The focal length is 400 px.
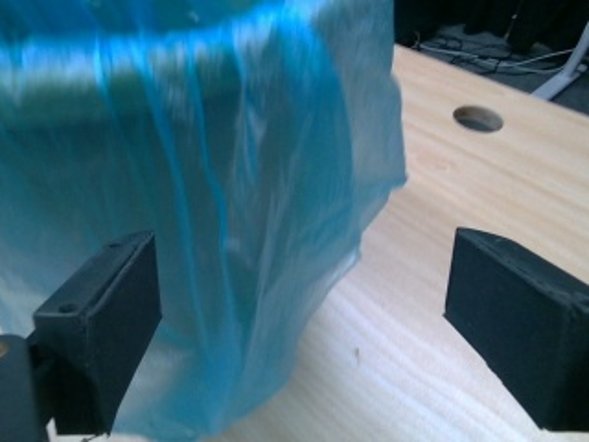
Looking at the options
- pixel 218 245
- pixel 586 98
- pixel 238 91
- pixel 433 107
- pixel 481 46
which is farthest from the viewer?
pixel 481 46

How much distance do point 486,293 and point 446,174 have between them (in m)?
0.308

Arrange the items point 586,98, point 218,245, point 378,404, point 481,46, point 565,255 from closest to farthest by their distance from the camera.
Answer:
point 218,245 < point 378,404 < point 565,255 < point 586,98 < point 481,46

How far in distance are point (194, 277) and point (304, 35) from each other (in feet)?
0.253

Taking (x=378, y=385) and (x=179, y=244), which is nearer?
(x=179, y=244)

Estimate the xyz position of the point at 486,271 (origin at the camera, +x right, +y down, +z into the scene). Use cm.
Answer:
(3.9, 1.0, 8.3)

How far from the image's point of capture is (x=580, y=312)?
0.063 metres

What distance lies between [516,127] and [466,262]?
395 mm

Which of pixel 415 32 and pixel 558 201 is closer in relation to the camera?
pixel 558 201

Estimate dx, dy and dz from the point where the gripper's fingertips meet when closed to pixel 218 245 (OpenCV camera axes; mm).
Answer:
(-25, 1, 14)

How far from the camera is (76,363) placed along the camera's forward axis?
0.060 m

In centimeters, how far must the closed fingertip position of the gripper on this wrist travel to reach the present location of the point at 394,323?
17.7

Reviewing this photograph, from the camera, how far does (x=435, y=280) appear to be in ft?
0.952

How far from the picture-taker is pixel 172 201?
0.112 metres

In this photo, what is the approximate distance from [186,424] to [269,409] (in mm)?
50

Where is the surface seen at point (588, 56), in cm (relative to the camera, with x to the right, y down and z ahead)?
(126.5, -71.4, 181.5)

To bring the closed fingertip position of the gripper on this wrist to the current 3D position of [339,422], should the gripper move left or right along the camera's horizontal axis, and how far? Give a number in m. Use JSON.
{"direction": "right", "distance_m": 0.024}

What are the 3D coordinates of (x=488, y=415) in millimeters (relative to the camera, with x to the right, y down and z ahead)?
(108, 109, 231)

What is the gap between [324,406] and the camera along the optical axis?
229mm

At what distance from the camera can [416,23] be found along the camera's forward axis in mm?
1840

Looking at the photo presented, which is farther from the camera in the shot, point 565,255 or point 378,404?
point 565,255

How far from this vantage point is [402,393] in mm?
236

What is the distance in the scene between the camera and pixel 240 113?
0.104 metres

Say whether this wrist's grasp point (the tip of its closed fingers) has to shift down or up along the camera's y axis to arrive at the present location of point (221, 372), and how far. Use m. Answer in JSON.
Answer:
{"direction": "down", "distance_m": 0.057}

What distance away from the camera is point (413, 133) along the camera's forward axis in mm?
410

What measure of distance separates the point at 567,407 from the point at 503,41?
2.342 m

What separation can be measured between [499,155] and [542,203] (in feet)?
0.211
